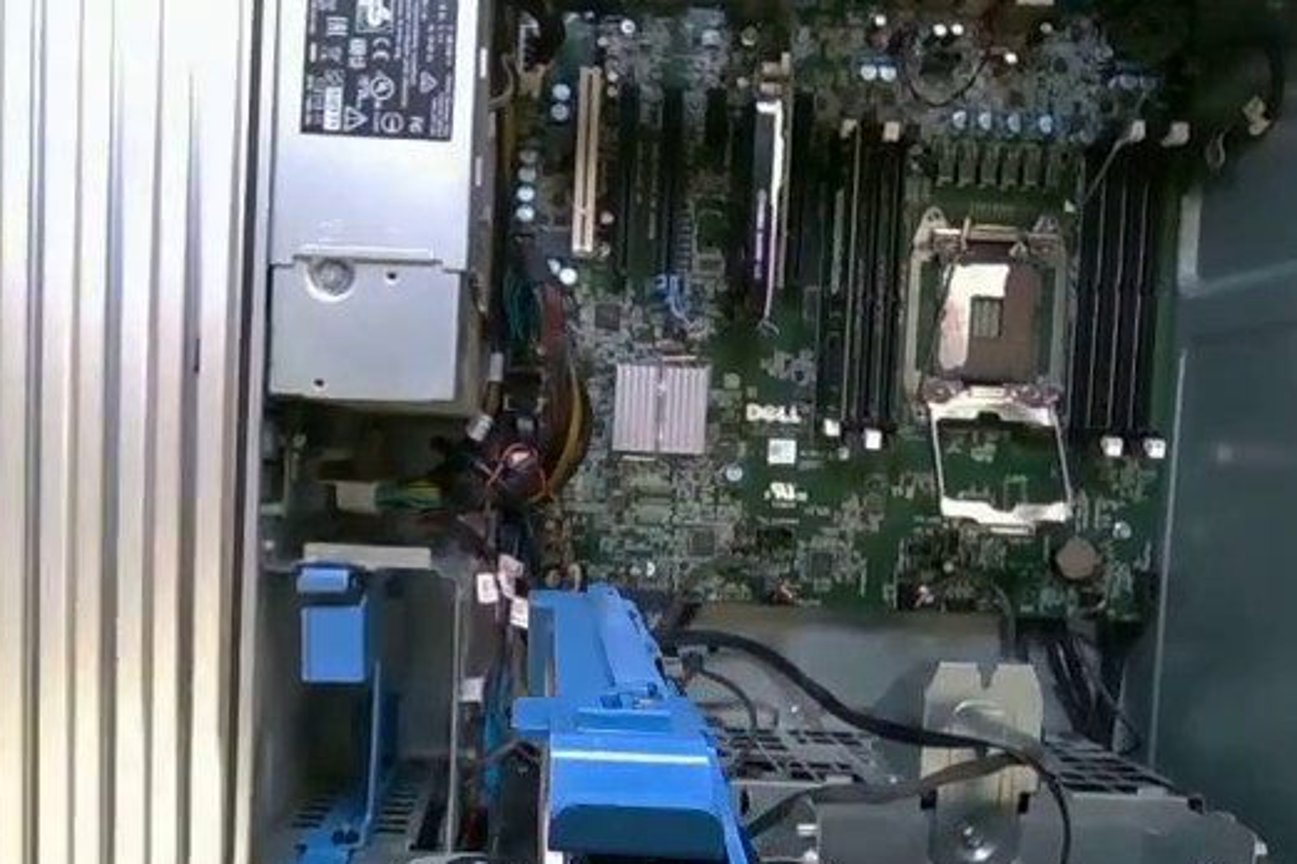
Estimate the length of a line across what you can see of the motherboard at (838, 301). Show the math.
Actual size ≈ 29.3 cm
Opposite edges: (823, 606), (853, 4)
Size in pixels = √((853 - 823)² + (606 - 4)²) = 603 px
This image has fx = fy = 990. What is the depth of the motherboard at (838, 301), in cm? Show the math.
Depth = focal length × actual size / size in pixels = 990 × 29.3 / 603 = 48.1 cm
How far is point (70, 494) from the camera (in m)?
0.52
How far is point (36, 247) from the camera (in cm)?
51.1
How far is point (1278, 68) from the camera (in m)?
0.42
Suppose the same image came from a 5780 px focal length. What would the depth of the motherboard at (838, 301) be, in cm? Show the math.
Depth = focal length × actual size / size in pixels = 5780 × 29.3 / 603 = 280.9 cm
